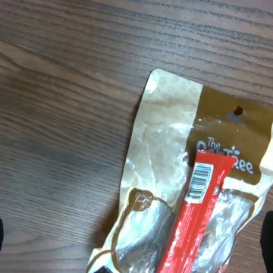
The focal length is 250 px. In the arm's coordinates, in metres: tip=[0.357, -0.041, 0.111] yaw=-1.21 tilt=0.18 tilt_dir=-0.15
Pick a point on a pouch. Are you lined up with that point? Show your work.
Pouch: pixel (218, 152)
Where the gripper would land: (115, 134)
Gap right in the image ≈ 0.082 m
Gap up in the image ≈ -0.009 m
Image right, in the arm's axes = (cos(yaw), sin(yaw)) = (cos(-1.21), sin(-1.21)) = (0.353, -0.936)
Image up, in the arm's axes = (-sin(yaw), cos(yaw)) = (0.936, 0.353)
Move = gap right × image right + gap up × image up = 0.082 × (0.353, -0.936) + (-0.009) × (0.936, 0.353) = (0.021, -0.080) m
Target = tip + move = (0.357, -0.041) + (0.021, -0.080) = (0.378, -0.121) m
Distance to move = √(0.021² + (-0.080)²) = 0.083 m
Lined up (within 0.02 m)? 0.083 ≥ 0.02, so no
